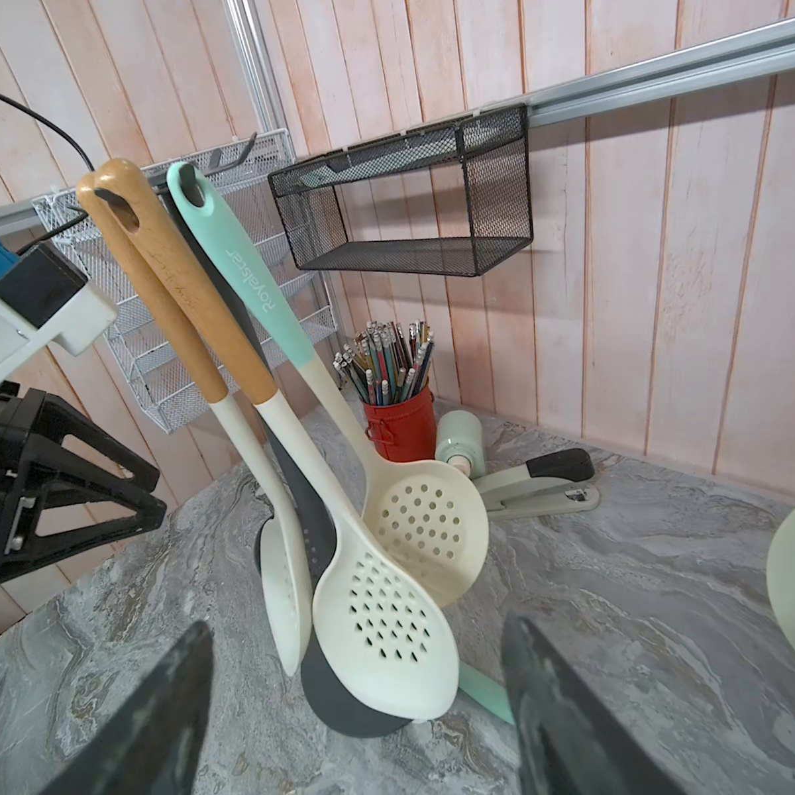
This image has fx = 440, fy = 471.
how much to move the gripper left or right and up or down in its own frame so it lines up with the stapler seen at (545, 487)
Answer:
right by 19.9 cm, then down by 22.0 cm
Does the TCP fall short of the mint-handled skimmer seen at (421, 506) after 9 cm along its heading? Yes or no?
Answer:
yes
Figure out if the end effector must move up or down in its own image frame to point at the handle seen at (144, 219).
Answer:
up
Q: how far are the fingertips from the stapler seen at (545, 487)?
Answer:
44.8 cm
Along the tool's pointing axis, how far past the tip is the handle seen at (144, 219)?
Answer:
15.2 cm
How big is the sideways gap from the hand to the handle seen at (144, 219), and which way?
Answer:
left by 10.2 cm
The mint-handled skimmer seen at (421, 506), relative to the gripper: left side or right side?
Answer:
right
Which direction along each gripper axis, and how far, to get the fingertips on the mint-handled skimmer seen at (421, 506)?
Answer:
right by 3.8 cm, then down by 11.7 cm, then forward by 18.2 cm
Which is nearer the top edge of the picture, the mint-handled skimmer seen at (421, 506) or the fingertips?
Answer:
the mint-handled skimmer seen at (421, 506)
